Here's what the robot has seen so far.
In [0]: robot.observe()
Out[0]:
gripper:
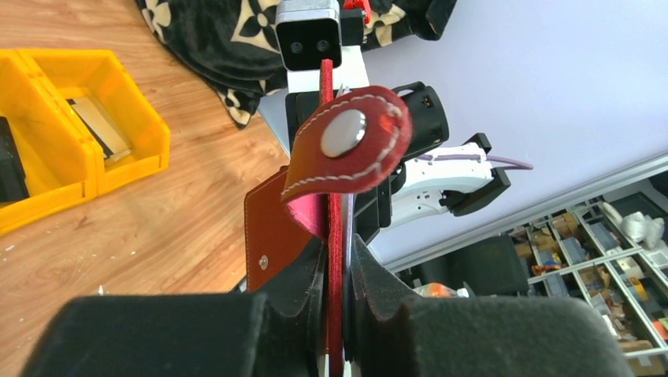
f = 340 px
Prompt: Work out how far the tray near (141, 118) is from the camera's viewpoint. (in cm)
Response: approximately 50.0 centimetres

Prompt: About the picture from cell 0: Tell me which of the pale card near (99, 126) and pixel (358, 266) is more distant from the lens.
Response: the pale card near (99, 126)

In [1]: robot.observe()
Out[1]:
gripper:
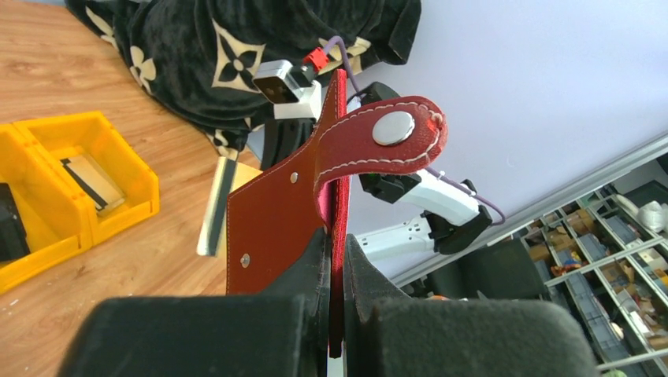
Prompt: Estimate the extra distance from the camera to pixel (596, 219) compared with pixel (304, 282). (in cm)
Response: approximately 524.1 centimetres

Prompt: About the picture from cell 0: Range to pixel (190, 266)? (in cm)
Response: approximately 52.2 centimetres

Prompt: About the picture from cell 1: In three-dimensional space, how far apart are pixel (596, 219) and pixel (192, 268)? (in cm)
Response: approximately 641.2 centimetres

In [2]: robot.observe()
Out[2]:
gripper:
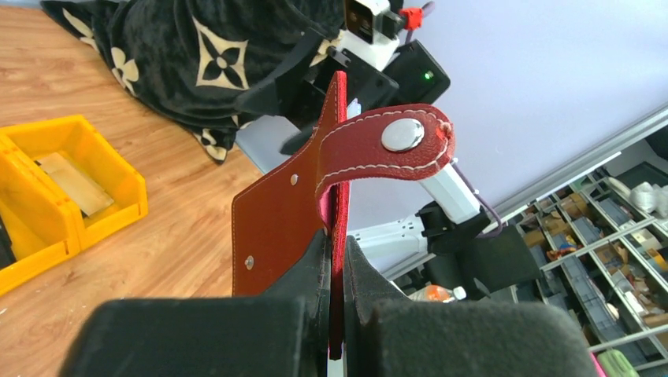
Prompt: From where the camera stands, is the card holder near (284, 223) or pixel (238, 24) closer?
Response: the card holder near (284, 223)

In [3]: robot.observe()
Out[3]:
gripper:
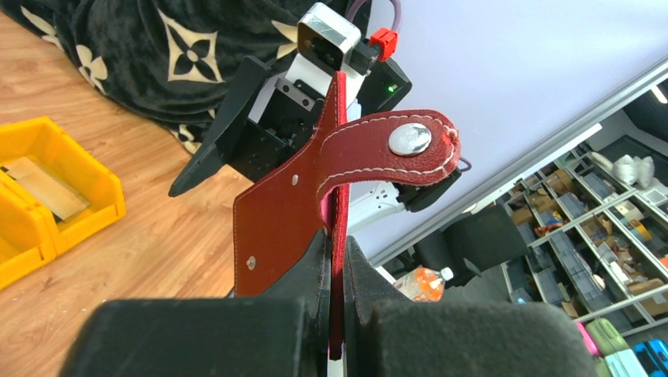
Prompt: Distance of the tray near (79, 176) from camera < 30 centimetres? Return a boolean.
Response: false

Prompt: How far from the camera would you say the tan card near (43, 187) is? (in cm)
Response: approximately 51.3 centimetres

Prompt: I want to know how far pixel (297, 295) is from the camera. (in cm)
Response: approximately 7.9 centimetres

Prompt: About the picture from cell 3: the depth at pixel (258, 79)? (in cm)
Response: approximately 26.4 centimetres

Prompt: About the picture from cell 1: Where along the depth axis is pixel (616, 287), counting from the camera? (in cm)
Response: approximately 412.2 centimetres

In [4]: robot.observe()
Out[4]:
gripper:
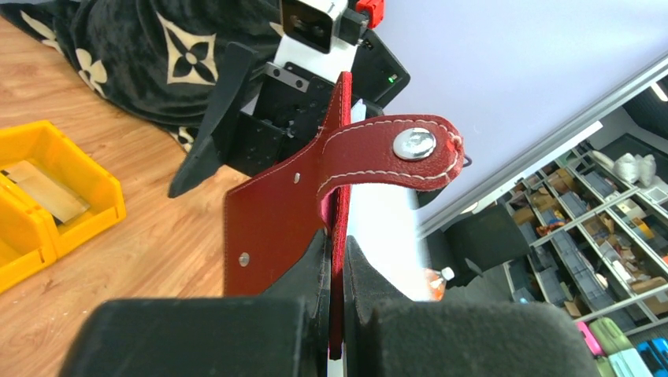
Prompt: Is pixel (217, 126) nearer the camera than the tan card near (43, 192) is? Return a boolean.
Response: true

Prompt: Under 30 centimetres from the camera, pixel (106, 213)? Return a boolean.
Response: false

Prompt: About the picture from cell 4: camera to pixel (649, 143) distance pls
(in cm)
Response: approximately 484.4 centimetres

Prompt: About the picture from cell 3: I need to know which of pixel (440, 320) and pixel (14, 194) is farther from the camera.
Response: pixel (14, 194)

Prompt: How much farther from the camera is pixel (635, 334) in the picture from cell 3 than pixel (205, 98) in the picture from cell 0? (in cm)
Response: 273.5 centimetres

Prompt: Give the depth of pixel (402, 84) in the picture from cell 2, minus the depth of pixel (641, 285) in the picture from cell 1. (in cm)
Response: -355.1 centimetres

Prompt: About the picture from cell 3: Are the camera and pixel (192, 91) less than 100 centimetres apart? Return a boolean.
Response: true

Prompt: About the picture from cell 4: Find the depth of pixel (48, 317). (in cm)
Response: approximately 43.4 centimetres

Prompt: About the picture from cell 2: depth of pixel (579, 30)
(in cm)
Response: approximately 66.9 centimetres

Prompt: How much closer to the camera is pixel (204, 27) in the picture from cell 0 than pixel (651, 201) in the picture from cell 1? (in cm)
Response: 419.1 centimetres

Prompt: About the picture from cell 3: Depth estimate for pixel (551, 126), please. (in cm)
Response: approximately 76.9 centimetres

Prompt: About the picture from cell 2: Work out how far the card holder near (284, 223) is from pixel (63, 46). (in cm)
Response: approximately 78.4 centimetres

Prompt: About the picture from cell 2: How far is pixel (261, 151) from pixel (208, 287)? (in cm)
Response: approximately 43.4 centimetres

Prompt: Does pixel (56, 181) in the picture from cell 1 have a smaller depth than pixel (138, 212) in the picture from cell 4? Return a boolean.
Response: true

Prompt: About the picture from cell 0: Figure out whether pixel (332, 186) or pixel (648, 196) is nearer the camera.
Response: pixel (332, 186)

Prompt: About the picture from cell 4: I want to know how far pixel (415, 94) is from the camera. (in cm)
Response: approximately 79.6 centimetres

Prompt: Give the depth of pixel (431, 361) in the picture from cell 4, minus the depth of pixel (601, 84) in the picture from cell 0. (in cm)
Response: -65.2 centimetres

